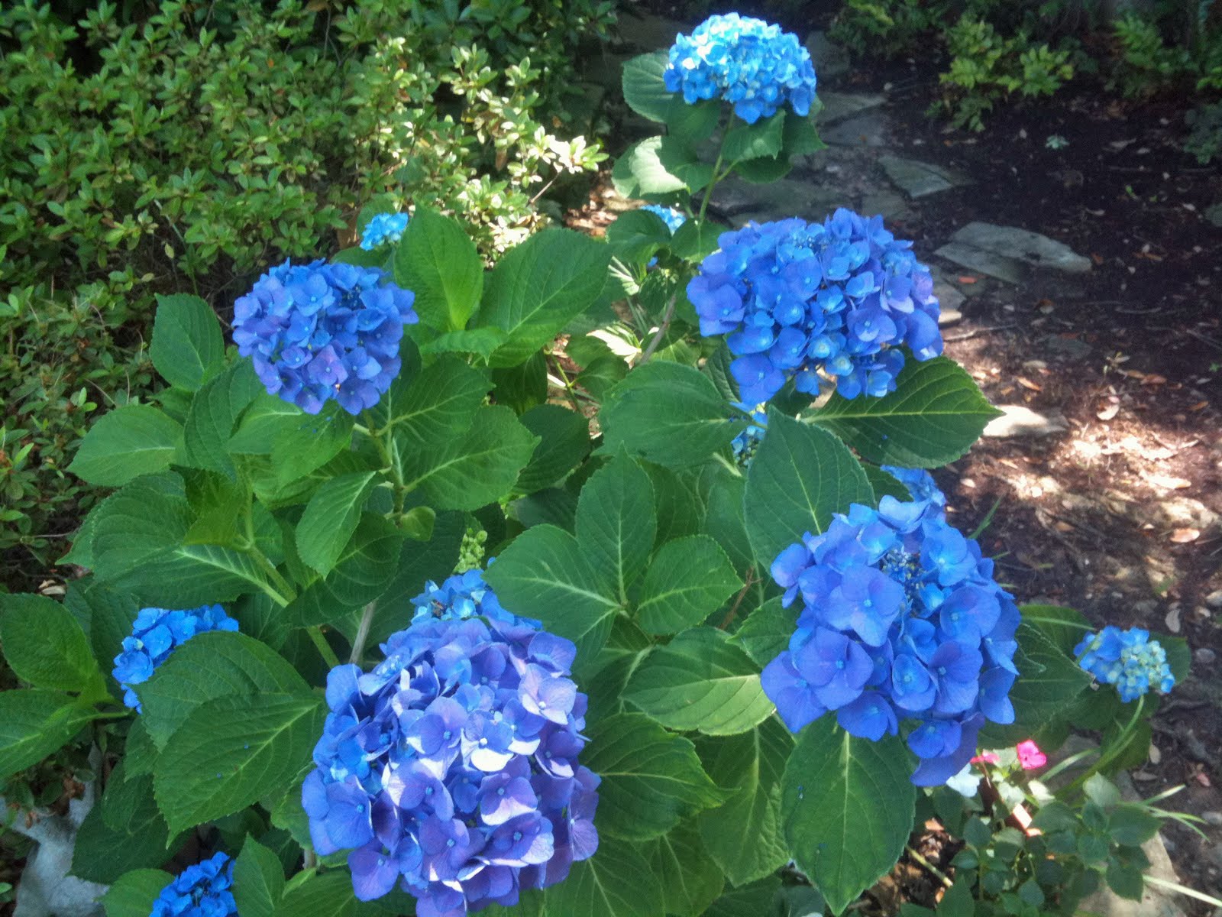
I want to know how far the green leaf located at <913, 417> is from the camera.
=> Approx. 41.3 inches.
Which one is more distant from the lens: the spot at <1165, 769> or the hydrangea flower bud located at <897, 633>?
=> The spot at <1165, 769>.
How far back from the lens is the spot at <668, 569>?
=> Approx. 38.6 inches.
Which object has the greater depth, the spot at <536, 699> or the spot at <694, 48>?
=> The spot at <694, 48>.
